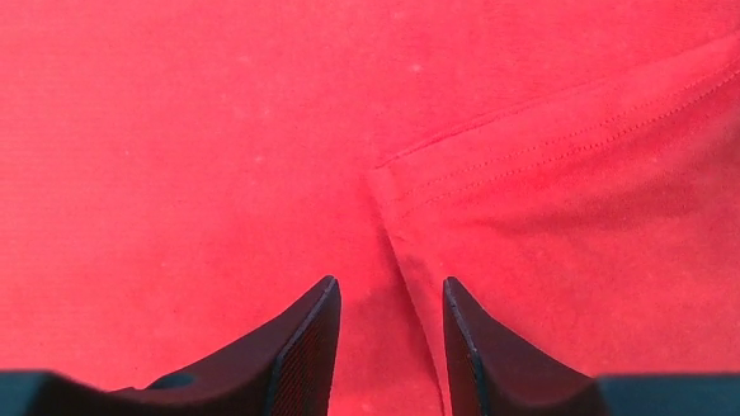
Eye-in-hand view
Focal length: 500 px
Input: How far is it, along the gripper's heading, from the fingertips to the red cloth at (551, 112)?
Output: 6.7 cm.
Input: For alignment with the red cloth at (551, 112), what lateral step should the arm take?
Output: 5.8 cm to the right.
